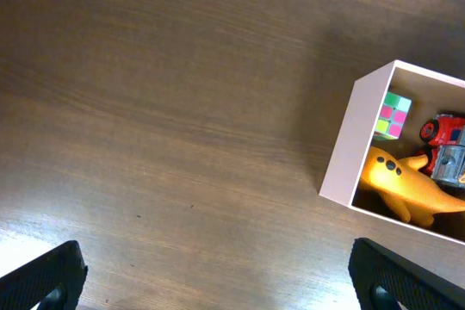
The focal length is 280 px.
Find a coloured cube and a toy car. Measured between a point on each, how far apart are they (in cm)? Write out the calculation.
Coloured cube: at (396, 104), depth ≈ 37.5 cm
Toy car: at (457, 140), depth ≈ 36.8 cm
Offset across the image ≈ 9.2 cm
Depth offset = 37.5 - 36.8 = 0.7 cm
Total distance = √(offset across the image² + depth offset²) = √(9.2² + 0.7²) = 9.2 cm
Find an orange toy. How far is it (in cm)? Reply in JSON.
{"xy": [410, 192], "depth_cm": 36.4}
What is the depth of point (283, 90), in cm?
43.5
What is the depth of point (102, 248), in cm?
43.6
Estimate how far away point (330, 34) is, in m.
0.435
